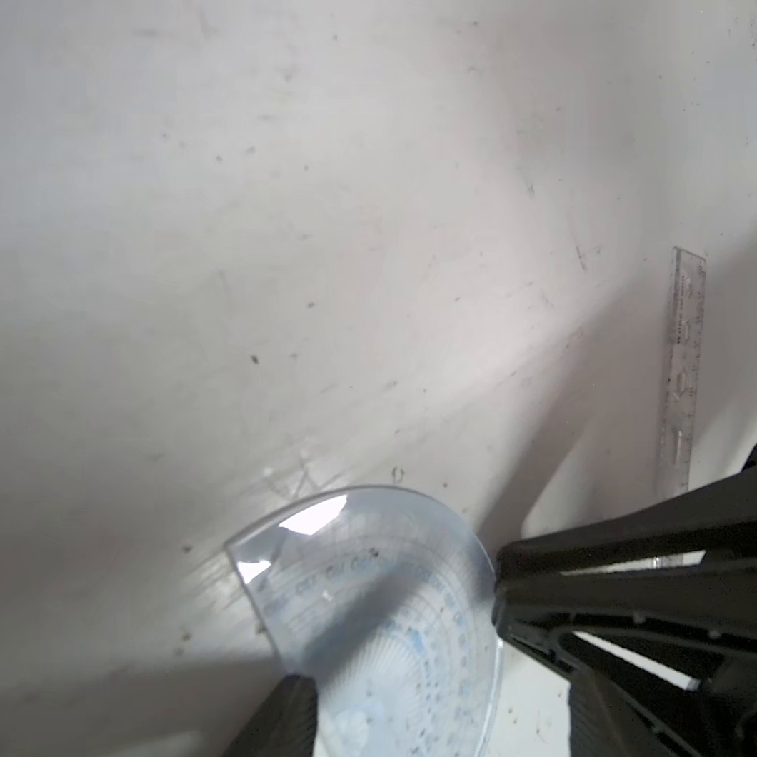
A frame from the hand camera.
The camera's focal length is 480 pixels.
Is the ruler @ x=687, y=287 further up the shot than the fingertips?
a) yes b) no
a)
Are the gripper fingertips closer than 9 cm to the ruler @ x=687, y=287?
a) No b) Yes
a)
